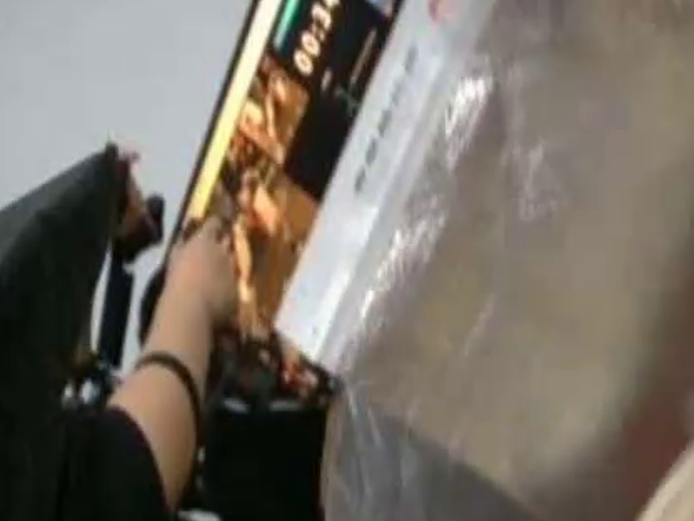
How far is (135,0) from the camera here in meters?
3.668

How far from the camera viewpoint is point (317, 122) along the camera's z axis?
49.50 inches

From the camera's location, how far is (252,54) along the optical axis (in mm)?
1227

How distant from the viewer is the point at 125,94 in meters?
3.436
